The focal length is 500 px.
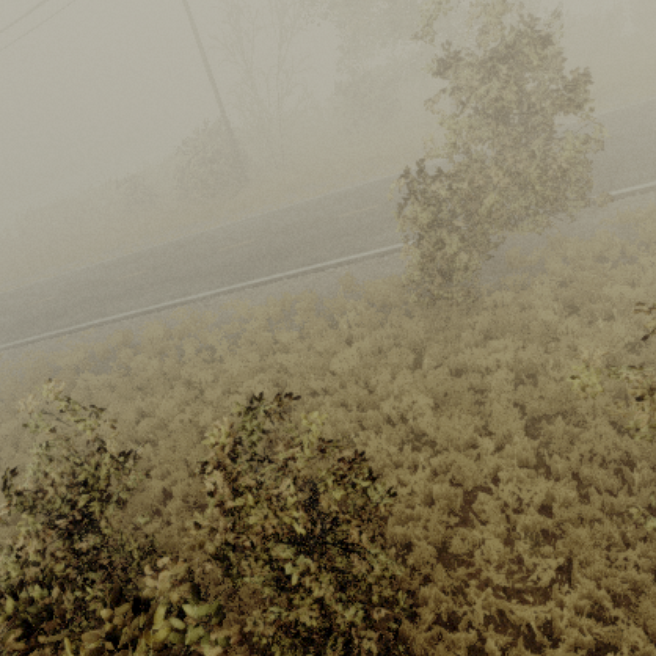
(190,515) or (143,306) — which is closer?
(190,515)

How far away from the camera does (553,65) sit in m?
11.7

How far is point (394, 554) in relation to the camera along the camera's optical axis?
300 inches

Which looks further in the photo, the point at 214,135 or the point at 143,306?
the point at 214,135

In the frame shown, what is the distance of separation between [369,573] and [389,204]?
15762 millimetres

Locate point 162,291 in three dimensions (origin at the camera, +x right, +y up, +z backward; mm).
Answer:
(-6413, 1375, -18737)

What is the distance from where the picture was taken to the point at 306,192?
79.9 ft

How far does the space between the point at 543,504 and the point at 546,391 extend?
2010 mm

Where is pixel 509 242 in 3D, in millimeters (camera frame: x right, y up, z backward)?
(4782, 2236, -14704)

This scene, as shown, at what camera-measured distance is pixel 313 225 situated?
19652 millimetres

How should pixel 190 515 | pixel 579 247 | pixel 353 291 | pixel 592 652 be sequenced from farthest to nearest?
pixel 353 291 → pixel 579 247 → pixel 190 515 → pixel 592 652

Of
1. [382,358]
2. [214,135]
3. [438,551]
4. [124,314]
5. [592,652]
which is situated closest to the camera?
[592,652]

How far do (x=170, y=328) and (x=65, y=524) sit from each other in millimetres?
11632

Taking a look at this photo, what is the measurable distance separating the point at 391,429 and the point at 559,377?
9.86ft

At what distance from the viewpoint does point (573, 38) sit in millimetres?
31588

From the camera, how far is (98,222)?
34041 millimetres

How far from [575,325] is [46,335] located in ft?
58.6

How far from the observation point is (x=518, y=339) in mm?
11099

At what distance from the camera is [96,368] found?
607 inches

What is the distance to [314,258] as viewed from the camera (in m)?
17.2

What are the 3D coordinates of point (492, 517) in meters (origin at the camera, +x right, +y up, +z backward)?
(2.33, -2.78, -7.46)

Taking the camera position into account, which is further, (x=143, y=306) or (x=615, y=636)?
(x=143, y=306)
